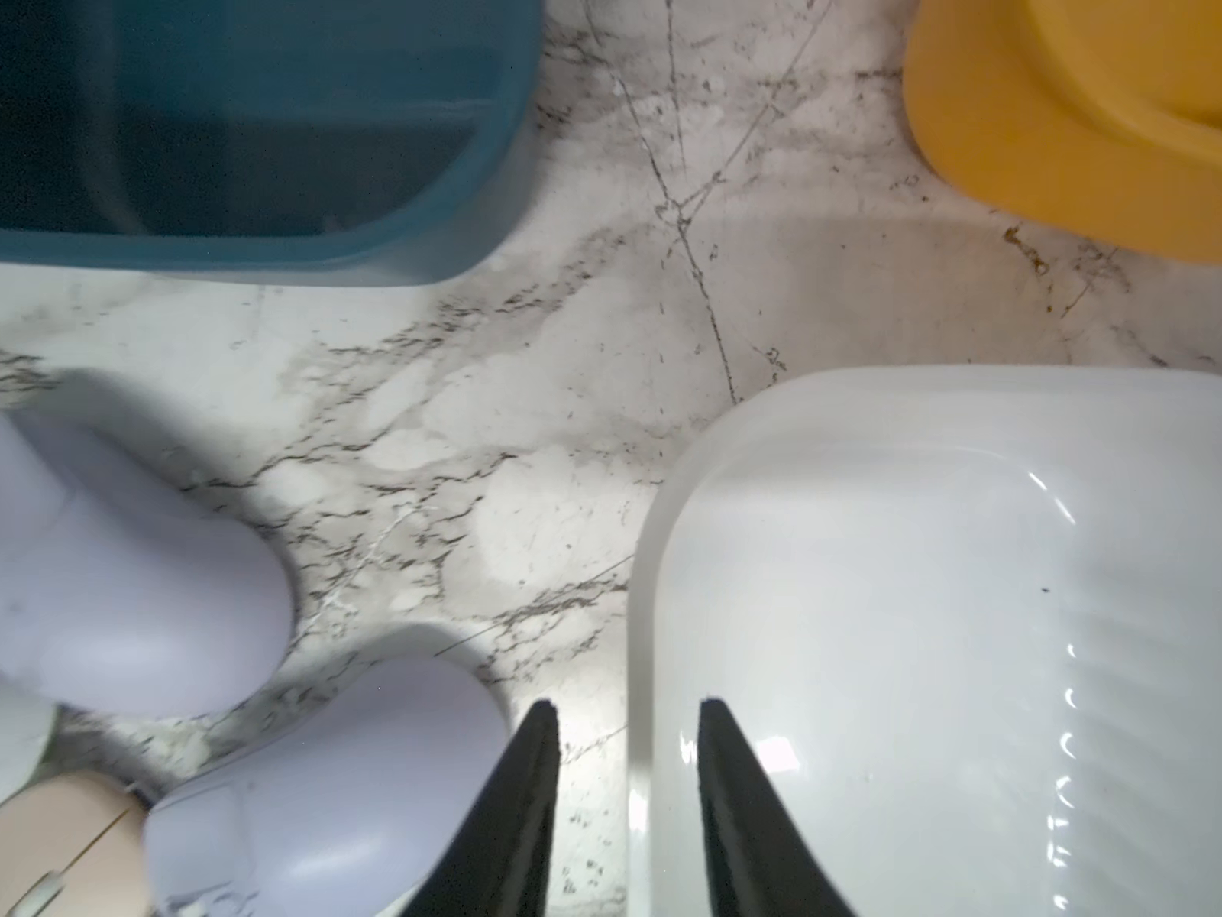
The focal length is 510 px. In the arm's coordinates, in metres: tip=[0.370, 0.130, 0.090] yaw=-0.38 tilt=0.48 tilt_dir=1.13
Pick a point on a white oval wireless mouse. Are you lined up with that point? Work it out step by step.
White oval wireless mouse: at (117, 597)
Spot straight below the gripper: (637, 739)
Offset right in the image ~ -0.139 m
Offset up in the image ~ 0.013 m
Image right, in the arm's axes = (cos(yaw), sin(yaw)) = (cos(-0.38), sin(-0.38)) = (0.929, -0.371)
Image up, in the arm's axes = (-sin(yaw), cos(yaw)) = (0.371, 0.929)
Move = offset right * image right + offset up * image up = -0.139 * (0.929, -0.371) + 0.013 * (0.371, 0.929) = (-0.124, 0.064) m
Goal = tip + move = (0.370, 0.130) + (-0.124, 0.064) = (0.246, 0.194) m
Distance to move = sqrt((-0.124)**2 + 0.064**2) = 0.140 m
Lined up (within 0.02 m)? 0.140 >= 0.02, so no
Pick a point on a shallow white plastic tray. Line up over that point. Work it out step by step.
Shallow white plastic tray: at (1019, 597)
Spot straight below the gripper: (637, 739)
Offset right in the image ~ 0.125 m
Offset up in the image ~ 0.008 m
Image right, in the arm's axes = (cos(yaw), sin(yaw)) = (cos(-0.38), sin(-0.38)) = (0.929, -0.371)
Image up, in the arm's axes = (-sin(yaw), cos(yaw)) = (0.371, 0.929)
Move = offset right * image right + offset up * image up = 0.125 * (0.929, -0.371) + 0.008 * (0.371, 0.929) = (0.119, -0.039) m
Goal = tip + move = (0.370, 0.130) + (0.119, -0.039) = (0.489, 0.091) m
Distance to move = sqrt(0.119**2 + (-0.039)**2) = 0.125 m
Lined up already (within 0.02 m)? 0.125 >= 0.02, so no
